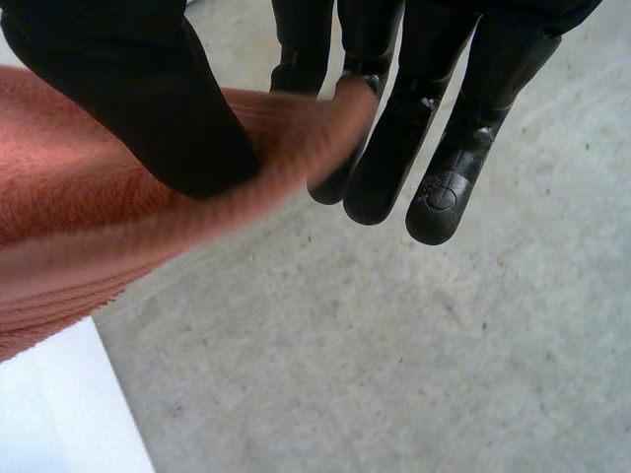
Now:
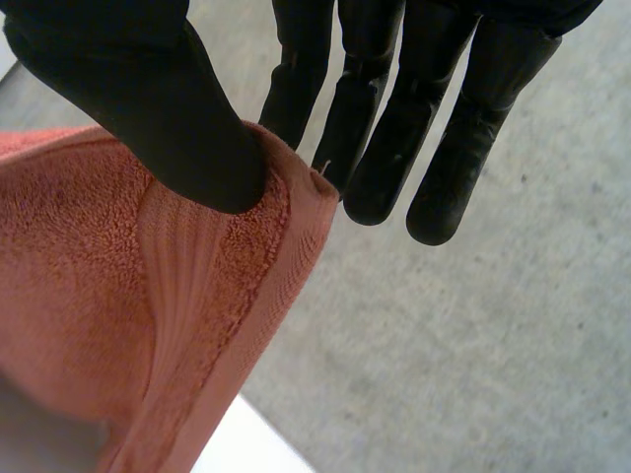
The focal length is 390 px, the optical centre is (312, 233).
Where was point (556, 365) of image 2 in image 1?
out of view
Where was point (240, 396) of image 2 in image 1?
[147, 458]
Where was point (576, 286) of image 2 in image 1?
[508, 450]
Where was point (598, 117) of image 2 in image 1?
[567, 291]
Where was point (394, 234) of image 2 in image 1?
[349, 341]
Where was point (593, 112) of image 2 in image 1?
[562, 285]
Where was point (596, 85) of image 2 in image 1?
[571, 260]
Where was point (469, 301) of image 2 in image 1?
[401, 432]
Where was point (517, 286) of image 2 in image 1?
[451, 431]
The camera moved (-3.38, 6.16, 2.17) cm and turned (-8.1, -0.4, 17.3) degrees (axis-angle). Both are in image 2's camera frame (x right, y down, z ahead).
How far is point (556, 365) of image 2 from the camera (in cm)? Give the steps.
Same point in image 1: out of view, so can't triangulate
Depth ≈ 60.1 cm
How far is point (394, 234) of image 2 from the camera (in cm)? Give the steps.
Same point in image 1: (349, 341)
Lens distortion: small
Without the rotation = (349, 341) rotated by (8.1, 0.4, -17.3) degrees = (372, 269)
Disparity in y = 269 - 234 = 35 px
Pixels from centre = 269 - 233 = 36 px
Depth = (focal length * move down - pixels from centre * move ahead) / disparity = (390 * 6.16 - 36 * 2.17) / 35 = (2402.4 - 78.12) / 35 = 2324.28 / 35 = 66.4 cm
